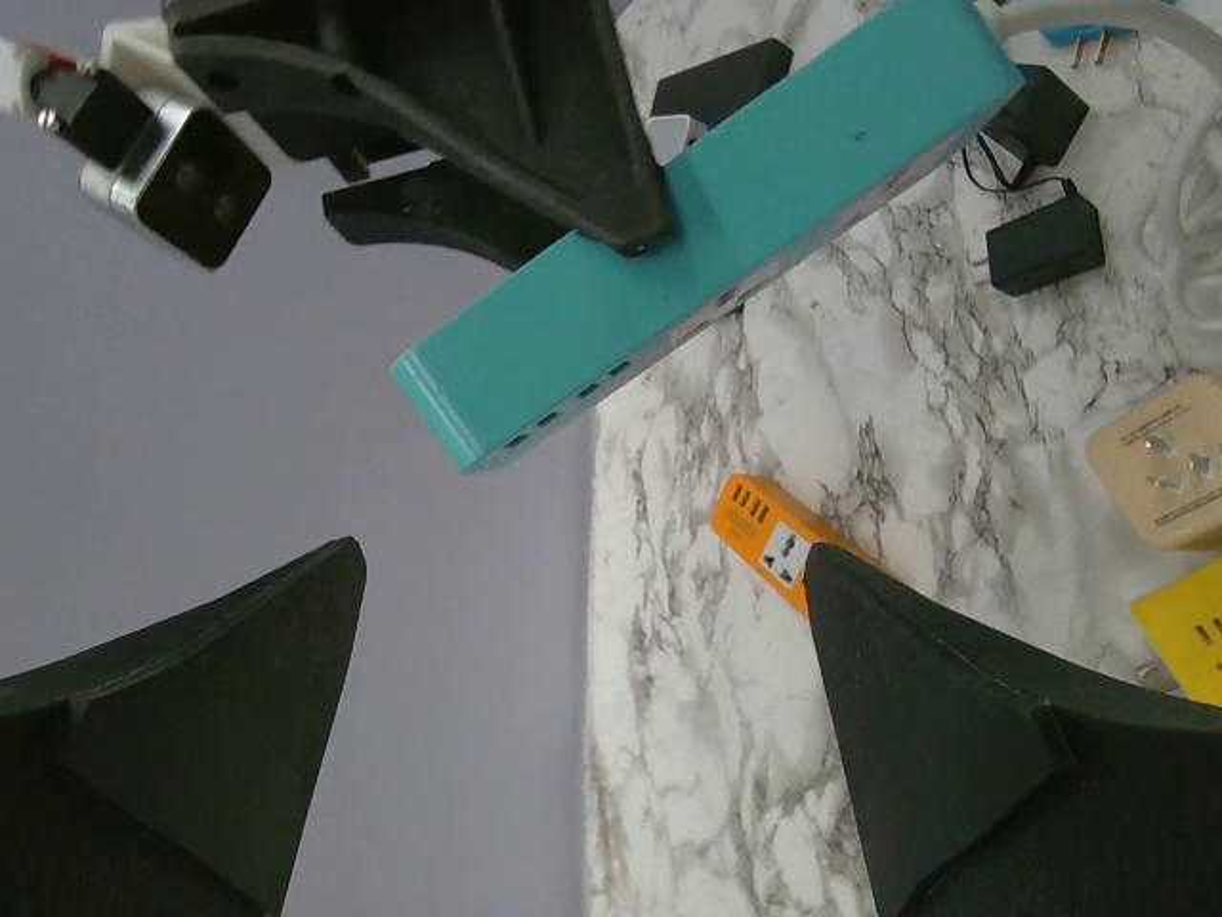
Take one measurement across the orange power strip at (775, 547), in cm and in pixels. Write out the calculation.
Actual size ~ 5.5 cm
Edges: (756, 569), (810, 510)
Size in pixels = sqrt((810 - 756)**2 + (569 - 510)**2) = 80 px
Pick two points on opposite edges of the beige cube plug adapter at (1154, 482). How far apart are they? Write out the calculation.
Actual size ~ 6.0 cm
Edges: (1154, 398), (1154, 545)
Size in pixels = 545 - 398 = 147 px
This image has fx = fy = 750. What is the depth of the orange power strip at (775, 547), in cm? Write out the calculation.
Distance from the camera = focal length * actual size / size in pixels = 750 * 5.5 / 80 = 51.6 cm
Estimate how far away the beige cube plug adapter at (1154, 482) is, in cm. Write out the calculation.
Distance from the camera = focal length * actual size / size in pixels = 750 * 6.0 / 147 = 30.6 cm
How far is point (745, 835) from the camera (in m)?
0.53
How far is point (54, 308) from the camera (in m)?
0.52
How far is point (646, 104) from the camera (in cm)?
77.8
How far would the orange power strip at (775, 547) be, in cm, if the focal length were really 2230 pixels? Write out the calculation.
Distance from the camera = focal length * actual size / size in pixels = 2230 * 5.5 / 80 = 153.3 cm
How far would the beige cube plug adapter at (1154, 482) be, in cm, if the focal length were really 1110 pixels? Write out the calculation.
Distance from the camera = focal length * actual size / size in pixels = 1110 * 6.0 / 147 = 45.3 cm
